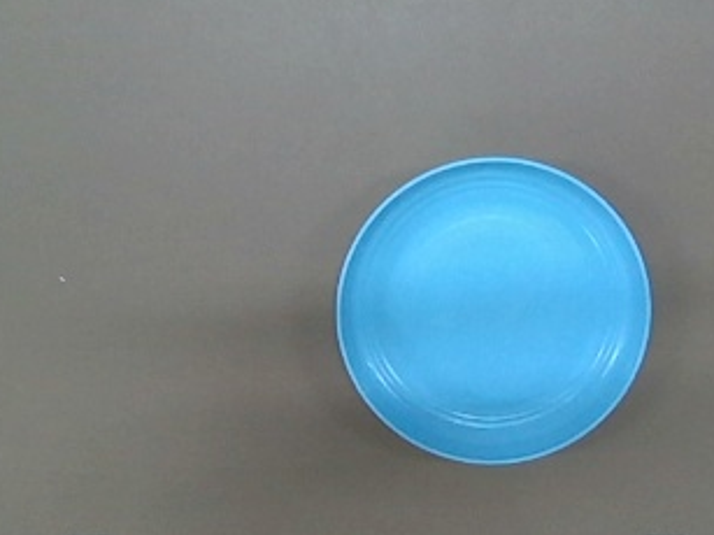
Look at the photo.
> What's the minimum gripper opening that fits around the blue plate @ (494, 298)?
0.196 m
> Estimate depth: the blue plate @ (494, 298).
0.583 m
